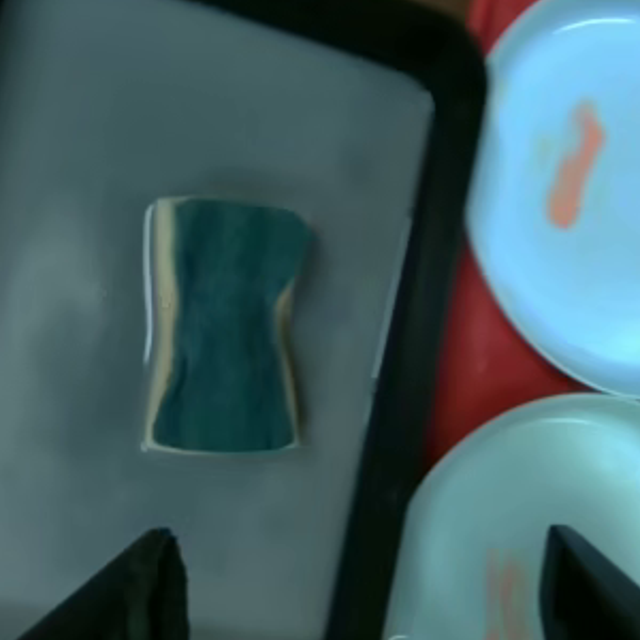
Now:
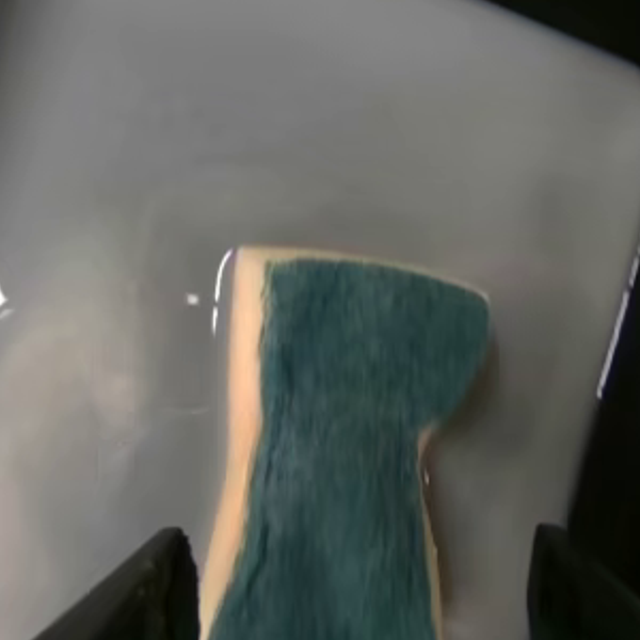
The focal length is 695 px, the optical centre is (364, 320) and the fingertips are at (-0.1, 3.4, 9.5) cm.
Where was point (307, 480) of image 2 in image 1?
[206, 329]
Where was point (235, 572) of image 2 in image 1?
[168, 385]
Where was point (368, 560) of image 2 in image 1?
[243, 370]
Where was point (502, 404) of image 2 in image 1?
[330, 274]
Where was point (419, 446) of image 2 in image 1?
[276, 304]
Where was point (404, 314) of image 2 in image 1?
[254, 229]
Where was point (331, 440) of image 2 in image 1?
[218, 304]
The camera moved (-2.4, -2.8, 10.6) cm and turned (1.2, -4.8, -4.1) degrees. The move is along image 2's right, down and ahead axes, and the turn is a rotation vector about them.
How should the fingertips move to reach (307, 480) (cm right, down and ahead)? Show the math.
In image 1: (206, 329)
Lens distortion: small
Corrected for the turn = (206, 329) rotated by (-1.2, 4.8, 4.1) degrees = (265, 334)
Shift in y = 334 - 480 = -146 px
Pixels from centre = 334 - 320 = 14 px
Depth = (focal length * move down - pixels from centre * move ahead) / shift = (695 * (-2.8) - 14 * 10.6) / (-146) = (-1946 - 148.4) / (-146) = -2094.4 / (-146) = 14.3 cm
Right of the camera = (x - centre x) * depth / focal length = (307 - 364) * 14.3 / 695 = -1.2 cm
Down from the camera = (y - centre y) * depth / focal length = (480 - 320) * 14.3 / 695 = 3.3 cm
From the fingertips = (right, down, depth) - fingertips = (-1.2, 3.3, 14.3) - (-0.1, 3.4, 9.5) = (-1.1, -0.1, 4.8) cm
Would the fingertips close on that exact spot? no
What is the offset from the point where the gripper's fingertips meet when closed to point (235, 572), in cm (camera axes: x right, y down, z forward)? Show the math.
In image 1: (168, 385)
Lens distortion: small
Corrected for the turn = (168, 385) rotated by (-1.2, 4.8, 4.1) degrees = (225, 386)
Shift in y = 386 - 572 = -186 px
Pixels from centre = 386 - 320 = 66 px
Depth = (focal length * move down - pixels from centre * move ahead) / shift = (695 * (-2.8) - 66 * 10.6) / (-186) = (-1946 - 699.6) / (-186) = -2645.6 / (-186) = 14.2 cm
Right of the camera = (x - centre x) * depth / focal length = (235 - 364) * 14.2 / 695 = -2.6 cm
Down from the camera = (y - centre y) * depth / focal length = (572 - 320) * 14.2 / 695 = 5.1 cm
From the fingertips = (right, down, depth) - fingertips = (-2.6, 5.1, 14.2) - (-0.1, 3.4, 9.5) = (-2.5, 1.7, 4.7) cm
Would the fingertips close on that exact spot? no
